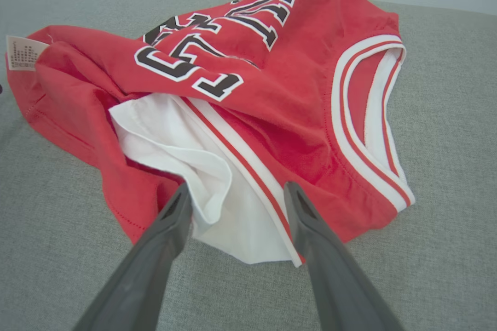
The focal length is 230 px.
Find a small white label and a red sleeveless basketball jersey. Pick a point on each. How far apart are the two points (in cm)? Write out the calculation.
Small white label: pixel (21, 53), depth ~ 16.6 cm
Red sleeveless basketball jersey: pixel (274, 106), depth ~ 13.9 cm
Gap across the image ~ 19.7 cm
Depth gap = 16.6 - 13.9 = 2.7 cm
Straight-line distance = sqrt(gap across the image**2 + depth gap**2) = sqrt(19.7**2 + 2.7**2) = 19.9 cm
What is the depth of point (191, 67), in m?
0.136
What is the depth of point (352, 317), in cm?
5.5
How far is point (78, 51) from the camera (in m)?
0.172
